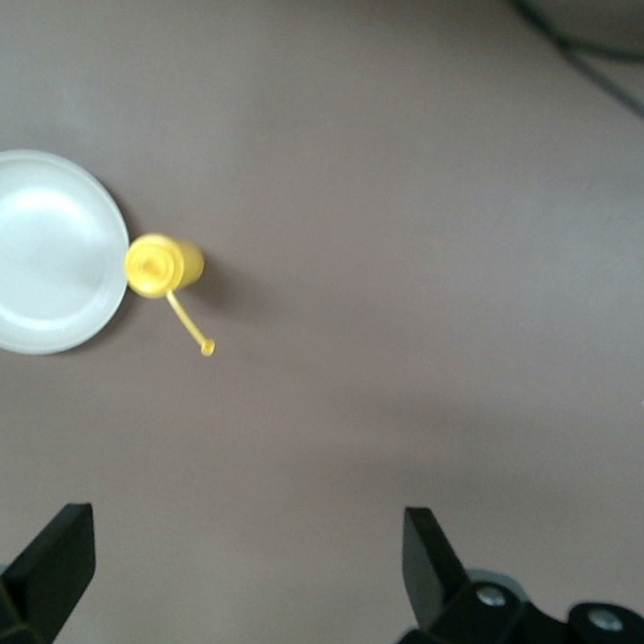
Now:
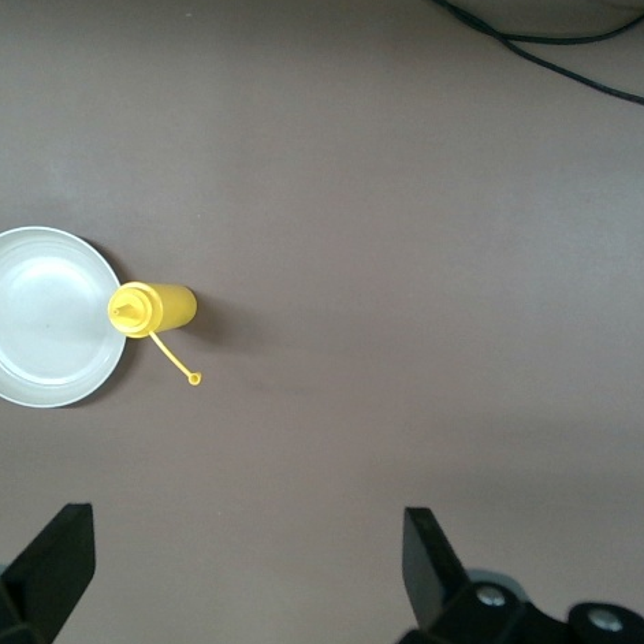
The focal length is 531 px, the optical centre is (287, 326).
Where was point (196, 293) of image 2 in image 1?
[205, 252]
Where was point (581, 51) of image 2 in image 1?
[630, 70]
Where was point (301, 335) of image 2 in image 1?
[308, 312]
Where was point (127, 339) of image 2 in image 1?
[127, 292]
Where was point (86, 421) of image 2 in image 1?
[68, 371]
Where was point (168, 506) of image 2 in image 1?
[145, 468]
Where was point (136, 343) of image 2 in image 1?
[135, 297]
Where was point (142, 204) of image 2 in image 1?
[160, 149]
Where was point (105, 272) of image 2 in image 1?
[111, 216]
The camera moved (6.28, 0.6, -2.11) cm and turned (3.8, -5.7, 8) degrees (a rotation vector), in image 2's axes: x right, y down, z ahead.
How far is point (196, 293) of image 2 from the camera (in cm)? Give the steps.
In image 1: (205, 252)
Lens distortion: small
Without the rotation = (205, 252) rotated by (-3.8, 5.7, -8) degrees = (252, 296)
Parallax in x = 252 − 196 = 56 px
Pixels from centre = 252 − 287 = -35 px
Depth = (focal length × move right − pixels from centre × move ahead) ÷ parallax = (531 × 6.28 − (-35) × (-2.11)) ÷ 56 = (3334.68 − 73.85) ÷ 56 = 3260.83 ÷ 56 = 58.2 cm
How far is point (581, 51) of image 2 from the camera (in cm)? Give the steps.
In image 1: (630, 70)
Lens distortion: small
Without the rotation = (630, 70) rotated by (-3.8, 5.7, -8) degrees = (657, 46)
Parallax in x = 657 − 581 = 76 px
Pixels from centre = 657 − 287 = 370 px
Depth = (focal length × move right − pixels from centre × move ahead) ÷ parallax = (531 × 6.28 − 370 × (-2.11)) ÷ 76 = (3334.68 − (-780.7)) ÷ 76 = 4115.38 ÷ 76 = 54.1 cm
